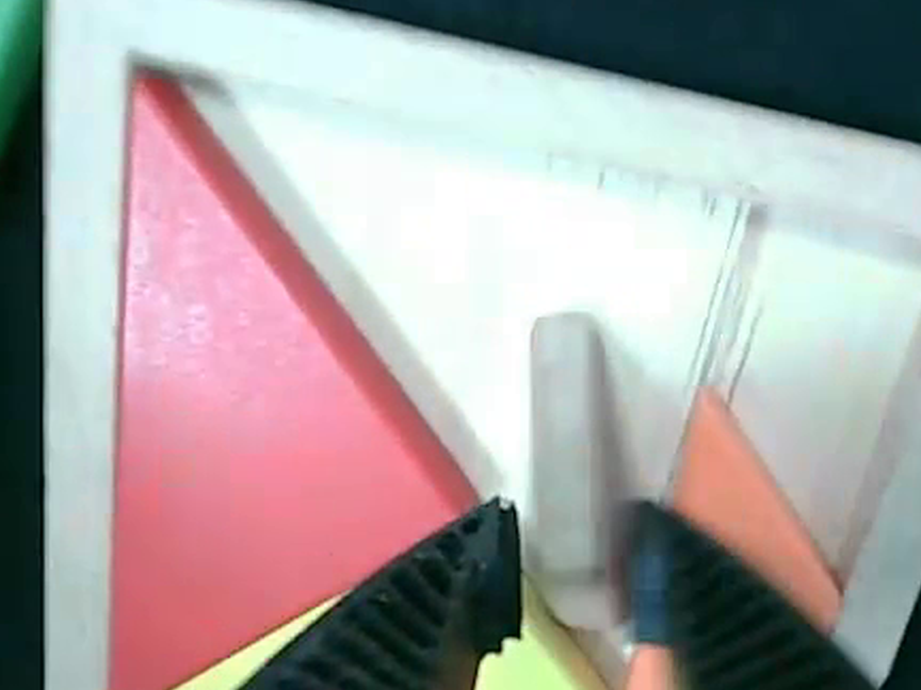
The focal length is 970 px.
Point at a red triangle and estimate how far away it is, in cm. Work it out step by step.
Position in the image: (280, 467)
Edges: (121, 396), (413, 407)
Size in pixels = √((413 − 121)² + (407 − 396)²) = 292 px
Physical size ≈ 4.0 cm
Distance = focal length × physical size ÷ size in pixels = 970 × 4.0 ÷ 292 = 13.3 cm
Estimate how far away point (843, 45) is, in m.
0.117
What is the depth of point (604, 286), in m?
0.127
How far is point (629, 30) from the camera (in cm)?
11.8
